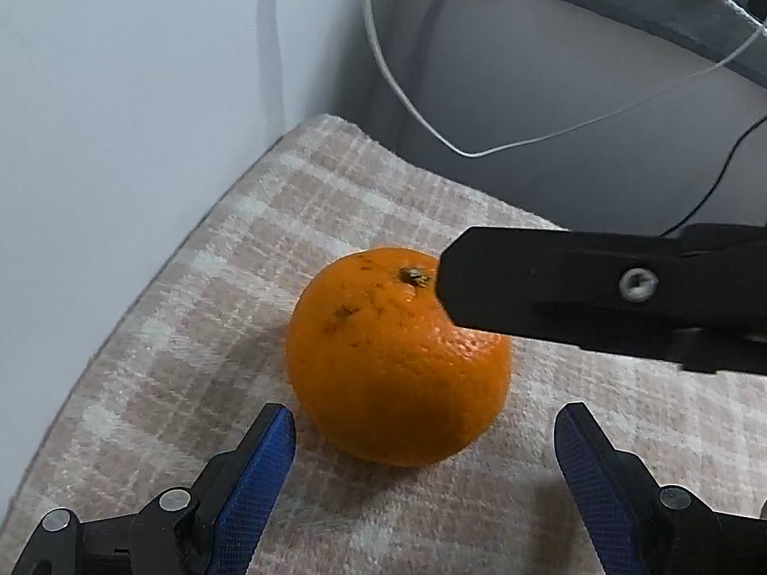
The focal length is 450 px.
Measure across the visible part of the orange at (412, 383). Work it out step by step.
Physical size ≈ 6.7 cm
Edge pixels: (315, 277), (467, 444)
Size in pixels = √((467 − 315)² + (444 − 277)²) = 226 px
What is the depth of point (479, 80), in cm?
35.7
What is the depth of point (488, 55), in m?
0.339
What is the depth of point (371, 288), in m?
0.125
